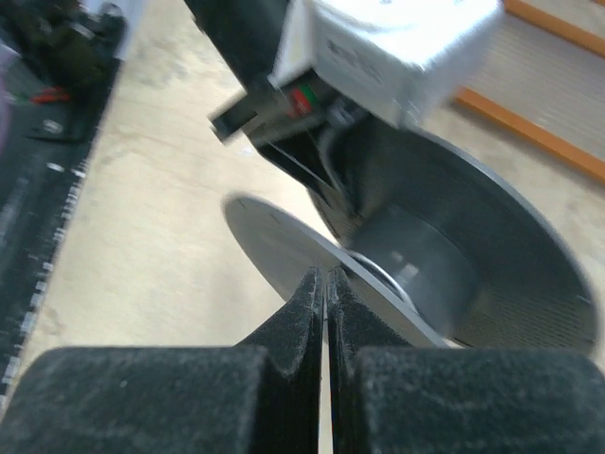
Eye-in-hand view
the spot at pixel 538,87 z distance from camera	483 millimetres
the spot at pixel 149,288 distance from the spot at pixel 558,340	362 millimetres
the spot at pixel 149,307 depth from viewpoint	413 millimetres
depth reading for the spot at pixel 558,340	184 millimetres
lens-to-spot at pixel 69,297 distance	424 millimetres
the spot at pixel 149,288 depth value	421 millimetres
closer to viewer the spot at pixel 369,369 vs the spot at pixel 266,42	The spot at pixel 369,369
